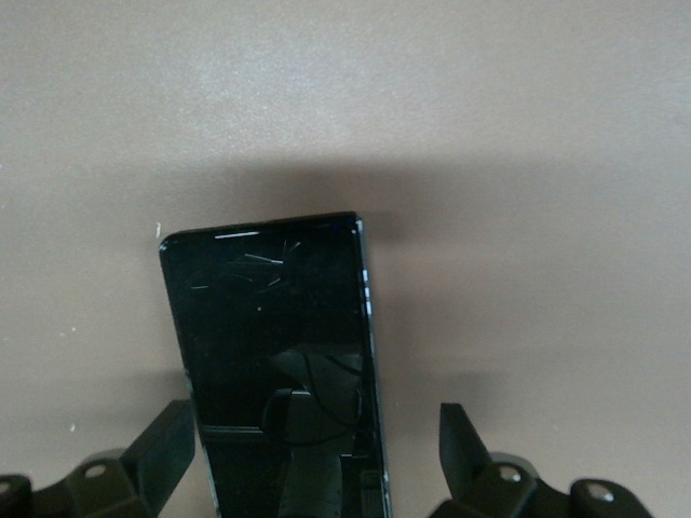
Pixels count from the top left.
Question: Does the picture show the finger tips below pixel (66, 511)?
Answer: no

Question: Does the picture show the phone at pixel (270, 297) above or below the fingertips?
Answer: above

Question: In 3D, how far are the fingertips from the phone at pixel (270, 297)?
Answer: 54 mm

